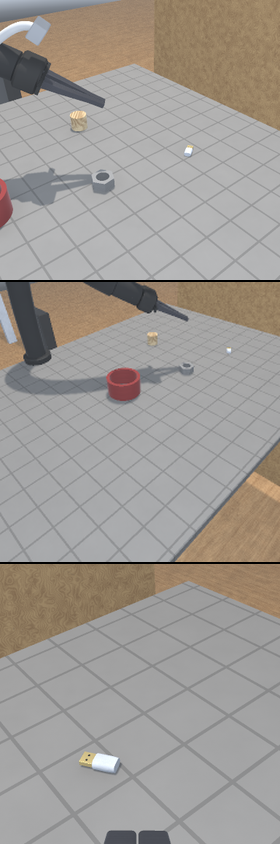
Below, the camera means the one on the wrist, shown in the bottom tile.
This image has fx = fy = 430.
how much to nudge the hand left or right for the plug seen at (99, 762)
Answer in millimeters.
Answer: 31 millimeters left, approximately.
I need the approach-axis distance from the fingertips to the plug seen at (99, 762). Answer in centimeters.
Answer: I'd say 20.4 centimeters.
